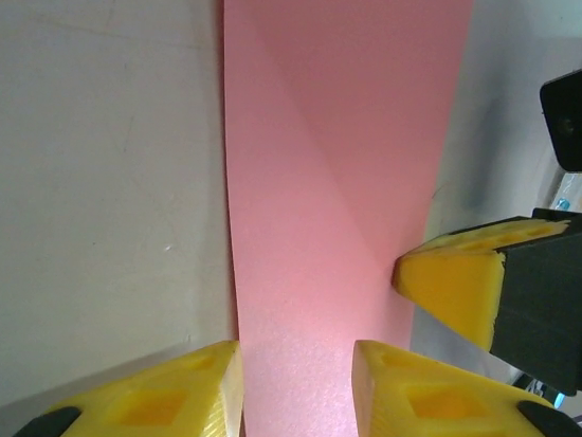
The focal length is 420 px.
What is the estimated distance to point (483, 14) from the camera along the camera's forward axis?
0.533 feet

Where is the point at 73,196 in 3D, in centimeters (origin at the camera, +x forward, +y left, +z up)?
(7.4, 3.9, 0.4)

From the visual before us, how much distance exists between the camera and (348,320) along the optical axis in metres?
0.152

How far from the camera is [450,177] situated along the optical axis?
181 mm

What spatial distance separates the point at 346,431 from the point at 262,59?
0.154m

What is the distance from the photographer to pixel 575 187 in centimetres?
32.0

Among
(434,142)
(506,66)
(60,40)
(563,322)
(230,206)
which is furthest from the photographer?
(506,66)

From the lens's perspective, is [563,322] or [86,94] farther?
[563,322]

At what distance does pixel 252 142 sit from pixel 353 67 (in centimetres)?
4.1

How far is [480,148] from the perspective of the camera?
19.7 centimetres

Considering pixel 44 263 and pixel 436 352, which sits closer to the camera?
pixel 44 263

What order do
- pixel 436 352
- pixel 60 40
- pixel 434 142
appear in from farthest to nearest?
1. pixel 436 352
2. pixel 434 142
3. pixel 60 40

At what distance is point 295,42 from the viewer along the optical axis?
0.099 metres

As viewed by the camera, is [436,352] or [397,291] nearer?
[397,291]

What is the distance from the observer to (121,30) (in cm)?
7.1

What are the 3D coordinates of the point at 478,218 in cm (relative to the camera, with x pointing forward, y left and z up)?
(22.0, -10.0, 0.0)

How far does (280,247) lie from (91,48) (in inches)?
2.65

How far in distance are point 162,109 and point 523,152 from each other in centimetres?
23.1

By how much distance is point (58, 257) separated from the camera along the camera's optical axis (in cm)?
7.5

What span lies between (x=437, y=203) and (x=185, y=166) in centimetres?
12.5

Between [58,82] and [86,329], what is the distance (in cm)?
4.7

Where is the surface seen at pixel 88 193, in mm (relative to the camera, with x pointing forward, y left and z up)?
(75, 37, 5)

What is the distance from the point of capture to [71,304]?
0.079 m
